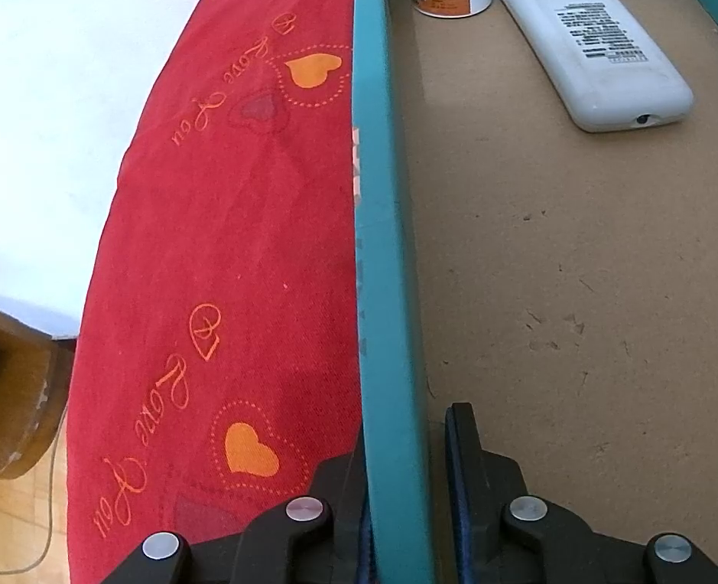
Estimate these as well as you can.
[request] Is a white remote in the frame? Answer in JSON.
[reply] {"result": true}
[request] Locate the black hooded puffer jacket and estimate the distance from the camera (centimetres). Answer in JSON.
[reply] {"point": null, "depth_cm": null}
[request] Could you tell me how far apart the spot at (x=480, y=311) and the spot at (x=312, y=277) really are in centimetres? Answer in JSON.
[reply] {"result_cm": 5.7}
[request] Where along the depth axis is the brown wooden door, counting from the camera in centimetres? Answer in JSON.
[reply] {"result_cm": null}
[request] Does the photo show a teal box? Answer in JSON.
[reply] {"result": true}
